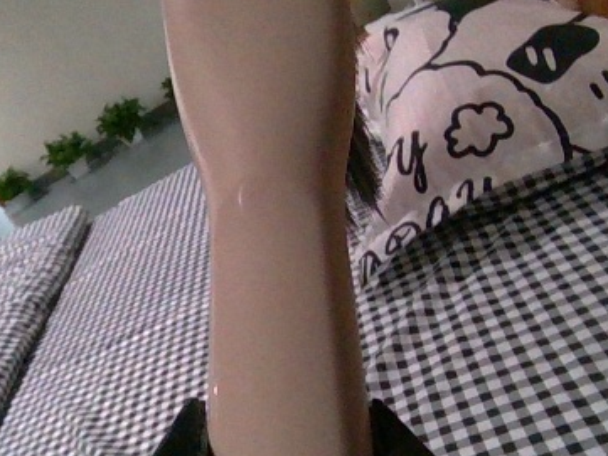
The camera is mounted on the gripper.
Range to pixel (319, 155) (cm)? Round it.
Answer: Along the camera's viewing axis, pixel (319, 155) is 11 cm out.
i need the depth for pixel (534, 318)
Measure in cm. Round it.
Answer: As far as I can tell, pixel (534, 318) is 63 cm from the camera.
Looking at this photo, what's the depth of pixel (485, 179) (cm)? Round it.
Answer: The estimated depth of pixel (485, 179) from the camera is 74 cm.
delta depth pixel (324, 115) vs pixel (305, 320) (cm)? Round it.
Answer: The depth offset of pixel (324, 115) relative to pixel (305, 320) is 2 cm.
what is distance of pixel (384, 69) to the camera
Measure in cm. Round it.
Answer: As far as I can tell, pixel (384, 69) is 92 cm from the camera.
